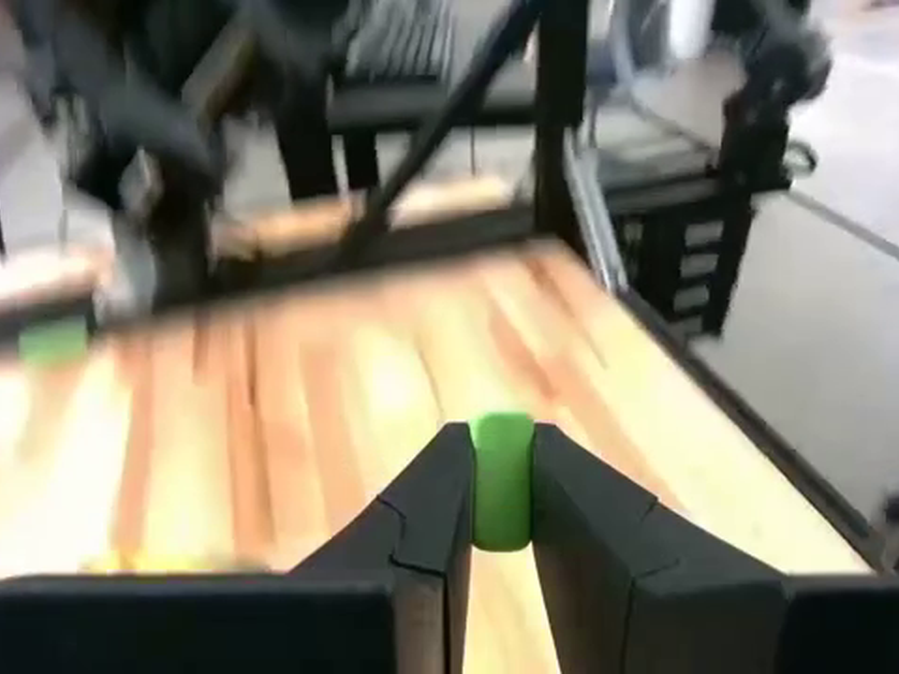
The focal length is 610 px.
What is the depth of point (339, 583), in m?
0.036
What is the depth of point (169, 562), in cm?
35.0
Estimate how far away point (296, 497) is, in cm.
38.2
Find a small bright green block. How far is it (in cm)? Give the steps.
Pixel: (501, 429)
Endpoints: (502, 412), (502, 551)
Size in the image = 551 - 412 = 139 px
True size ≈ 2.1 cm
Depth = focal length * true size / size in the image = 610 * 2.1 / 139 = 9.2 cm
